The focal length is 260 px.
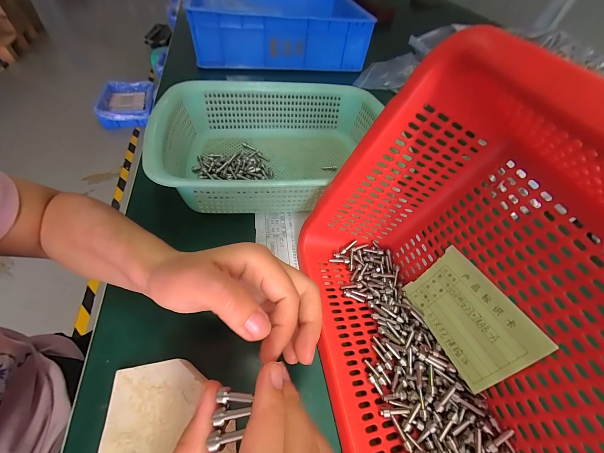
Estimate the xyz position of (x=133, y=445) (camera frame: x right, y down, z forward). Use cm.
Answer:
(-11.6, 15.0, 17.8)

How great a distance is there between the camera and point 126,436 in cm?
18.0

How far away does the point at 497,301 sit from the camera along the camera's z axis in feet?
0.650

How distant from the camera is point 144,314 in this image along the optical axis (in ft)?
0.772

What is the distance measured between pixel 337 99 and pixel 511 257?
322 millimetres

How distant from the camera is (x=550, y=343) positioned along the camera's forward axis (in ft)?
0.552

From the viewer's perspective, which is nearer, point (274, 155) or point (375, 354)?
point (375, 354)

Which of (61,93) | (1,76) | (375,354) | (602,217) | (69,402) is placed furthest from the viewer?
(61,93)

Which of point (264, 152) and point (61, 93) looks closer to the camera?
point (264, 152)

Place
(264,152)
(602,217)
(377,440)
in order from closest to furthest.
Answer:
(602,217), (377,440), (264,152)

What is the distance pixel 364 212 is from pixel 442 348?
137mm

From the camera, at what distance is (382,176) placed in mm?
231

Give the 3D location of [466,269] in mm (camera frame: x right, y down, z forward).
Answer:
(141, 36, 221)

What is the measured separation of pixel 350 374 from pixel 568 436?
134mm

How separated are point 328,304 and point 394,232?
109mm

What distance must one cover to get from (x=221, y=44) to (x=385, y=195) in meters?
0.485

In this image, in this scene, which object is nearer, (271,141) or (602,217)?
(602,217)

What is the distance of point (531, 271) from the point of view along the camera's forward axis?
18.4cm

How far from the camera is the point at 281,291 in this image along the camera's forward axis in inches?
6.42

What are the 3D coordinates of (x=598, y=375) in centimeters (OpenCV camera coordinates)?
(17.2, 8.6, 14.9)

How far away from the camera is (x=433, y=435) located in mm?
189

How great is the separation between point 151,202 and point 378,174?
0.288 m

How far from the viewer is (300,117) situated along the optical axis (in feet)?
1.365
